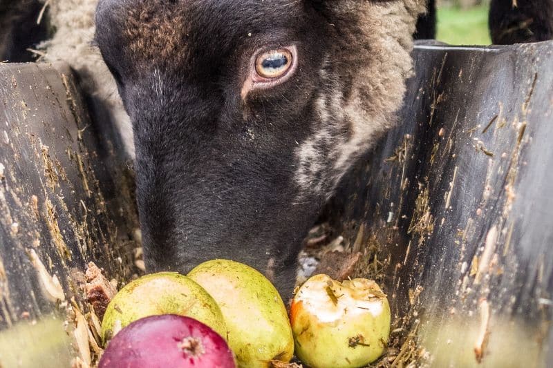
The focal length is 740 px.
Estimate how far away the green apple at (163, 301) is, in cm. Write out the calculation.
Edge pixels: (102, 319), (223, 317)
Actual size ≈ 6.9 cm
Apparent size = sqrt((223 - 102)^2 + (319 - 317)^2) = 121 px
Distance = focal length * actual size / apparent size = 740 * 6.9 / 121 = 42.2 cm
